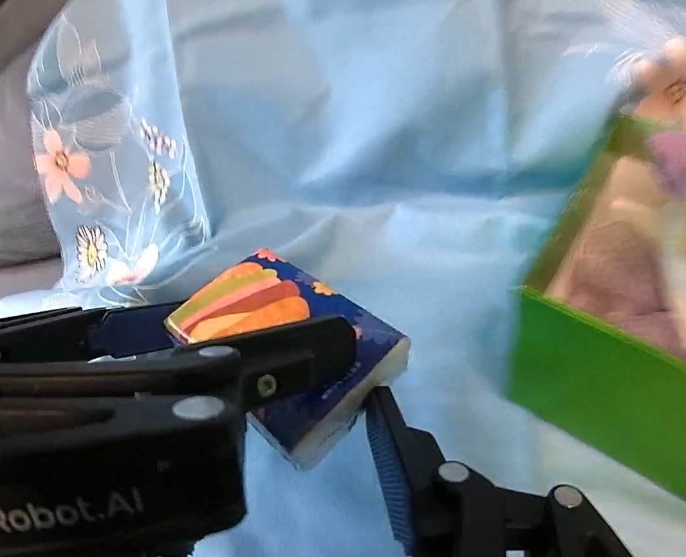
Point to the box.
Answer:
(641,398)

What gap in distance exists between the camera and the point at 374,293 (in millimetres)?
241

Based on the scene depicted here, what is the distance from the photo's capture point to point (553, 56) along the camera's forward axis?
0.202 m

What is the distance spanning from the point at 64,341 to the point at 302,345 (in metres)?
0.082

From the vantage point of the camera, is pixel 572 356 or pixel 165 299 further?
pixel 165 299

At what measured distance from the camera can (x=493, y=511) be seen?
0.063 meters

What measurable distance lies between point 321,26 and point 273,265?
0.208 meters

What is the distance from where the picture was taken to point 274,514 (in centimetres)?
15.5

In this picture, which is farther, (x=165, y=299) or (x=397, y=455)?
(x=165, y=299)

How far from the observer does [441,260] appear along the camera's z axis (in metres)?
0.247

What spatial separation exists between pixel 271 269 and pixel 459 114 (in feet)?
0.593

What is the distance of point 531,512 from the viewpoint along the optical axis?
6.8 centimetres

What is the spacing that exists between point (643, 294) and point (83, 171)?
0.483 m

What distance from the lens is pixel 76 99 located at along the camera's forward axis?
324 mm

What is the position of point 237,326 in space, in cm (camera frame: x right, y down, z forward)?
(-3.4, 1.5, 12.2)

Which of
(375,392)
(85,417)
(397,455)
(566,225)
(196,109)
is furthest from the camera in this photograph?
(196,109)

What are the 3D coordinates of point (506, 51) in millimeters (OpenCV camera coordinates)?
(108, -145, 207)

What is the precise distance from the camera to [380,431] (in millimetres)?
101
